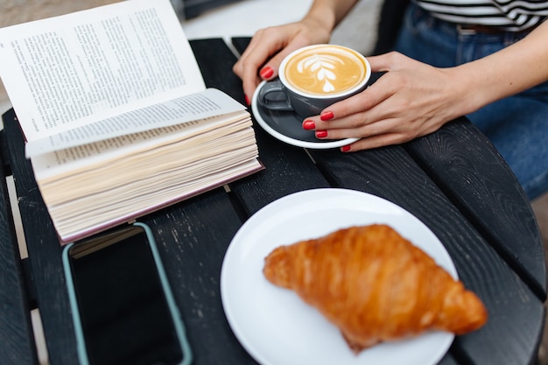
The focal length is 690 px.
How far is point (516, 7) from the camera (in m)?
0.825
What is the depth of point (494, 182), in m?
0.668
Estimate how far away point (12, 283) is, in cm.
62.0
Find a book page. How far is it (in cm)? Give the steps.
Position in the image: (125, 147)
Edges: (34, 170), (249, 115)
Apparent size = sqrt((249 - 34)^2 + (170 - 115)^2) = 222 px
Actual size: about 19.8 cm
Distance = focal length * actual size / apparent size = 690 * 19.8 / 222 = 61.5 cm
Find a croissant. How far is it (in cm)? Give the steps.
Position in the image: (374, 286)
Edges: (267, 256), (486, 316)
Apparent size = sqrt((486 - 267)^2 + (316 - 256)^2) = 227 px
Actual size: about 17.2 cm
Distance = focal length * actual size / apparent size = 690 * 17.2 / 227 = 52.3 cm
